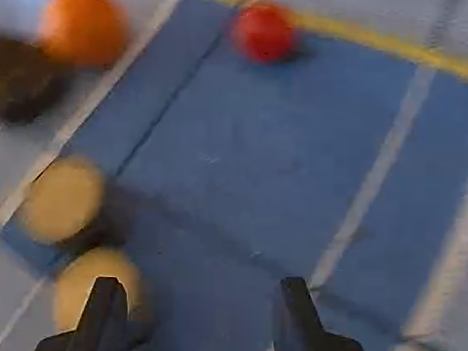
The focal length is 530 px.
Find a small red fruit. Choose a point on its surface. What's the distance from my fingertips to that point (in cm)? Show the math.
Where the fingertips would meet: pixel (203, 296), depth ~ 12.9 cm
Small red fruit: pixel (264, 36), depth ~ 21.8 cm
Ahead = object depth - fingertip depth = 21.8 - 12.9 = 8.9 cm
Right of the fingertips ~ 2.6 cm
Down from the fingertips ~ -8.4 cm
Total distance = sqrt(ahead**2 + right**2 + down**2) = sqrt(8.9**2 + 2.6**2 + (-8.4)**2) = 12.5 cm
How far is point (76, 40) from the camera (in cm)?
23.5
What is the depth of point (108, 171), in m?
0.225
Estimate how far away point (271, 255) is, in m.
0.185
